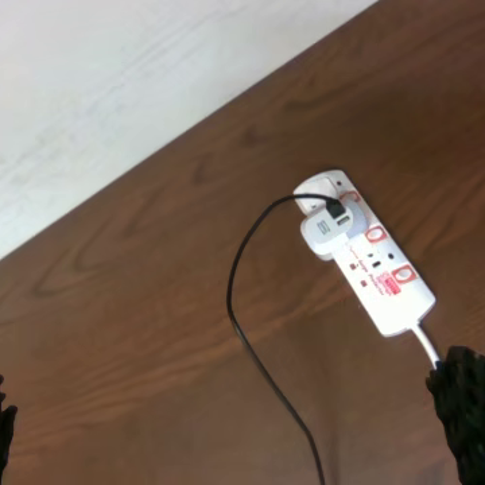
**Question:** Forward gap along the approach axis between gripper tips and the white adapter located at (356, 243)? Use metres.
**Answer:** 0.376 m

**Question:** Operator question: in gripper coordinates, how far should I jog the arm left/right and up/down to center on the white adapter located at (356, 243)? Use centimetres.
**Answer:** 16.9 cm to the right, 13.6 cm down

